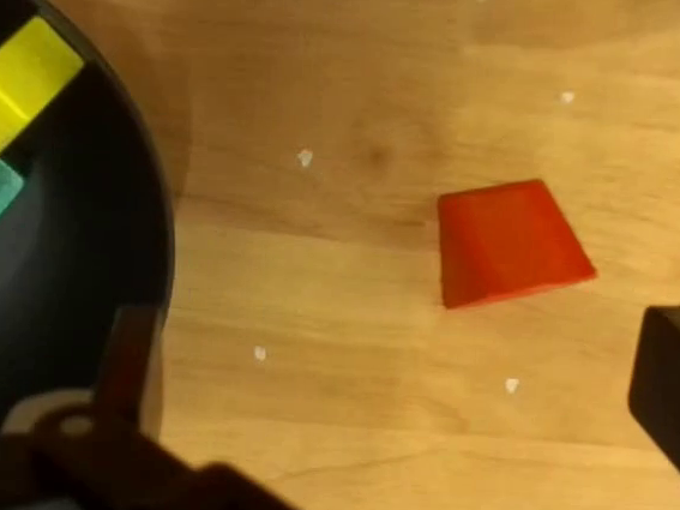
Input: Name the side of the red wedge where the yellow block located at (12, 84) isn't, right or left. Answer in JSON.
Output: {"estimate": "right"}
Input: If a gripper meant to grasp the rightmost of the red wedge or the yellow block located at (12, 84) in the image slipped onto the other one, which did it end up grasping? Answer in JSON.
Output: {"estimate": "the yellow block"}
